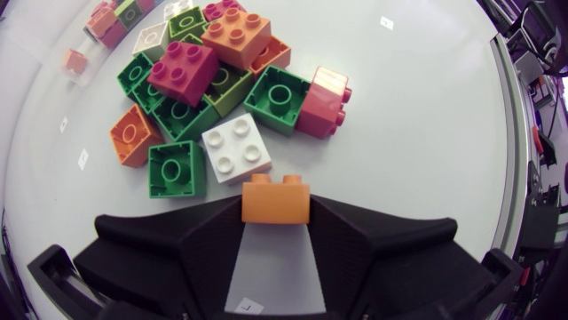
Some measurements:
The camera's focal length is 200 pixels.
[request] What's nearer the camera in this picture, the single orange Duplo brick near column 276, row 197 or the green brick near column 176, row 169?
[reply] The single orange Duplo brick.
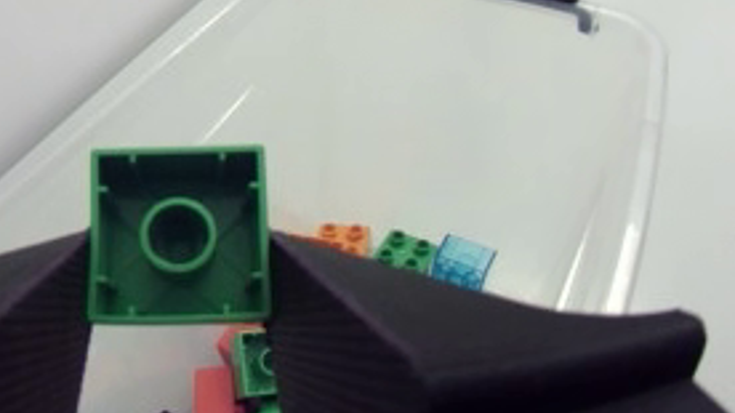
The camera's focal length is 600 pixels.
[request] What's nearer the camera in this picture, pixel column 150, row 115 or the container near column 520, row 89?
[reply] Pixel column 150, row 115.
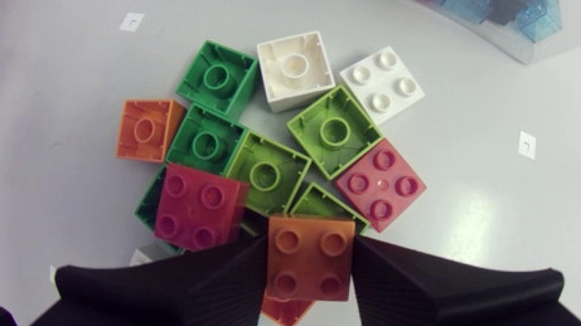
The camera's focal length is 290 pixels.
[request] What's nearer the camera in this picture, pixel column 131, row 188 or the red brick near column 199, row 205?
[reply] The red brick near column 199, row 205.
